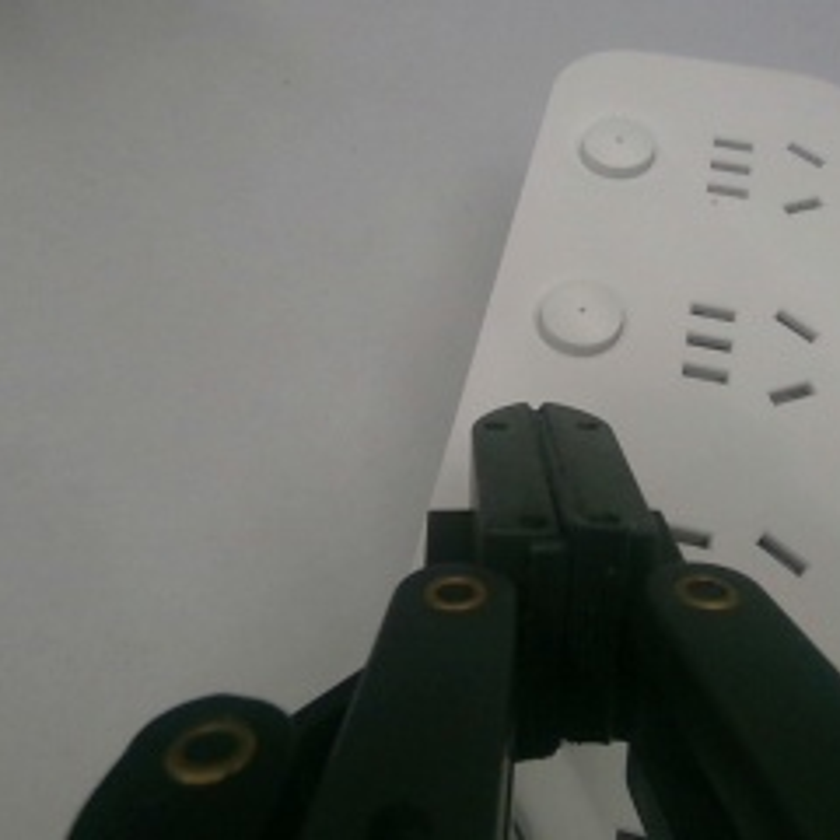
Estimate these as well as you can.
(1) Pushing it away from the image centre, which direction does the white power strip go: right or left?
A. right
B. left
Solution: A. right
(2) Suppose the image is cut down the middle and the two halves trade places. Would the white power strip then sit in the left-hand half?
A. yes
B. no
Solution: A. yes
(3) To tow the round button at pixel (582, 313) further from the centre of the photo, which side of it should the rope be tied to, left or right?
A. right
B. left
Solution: A. right
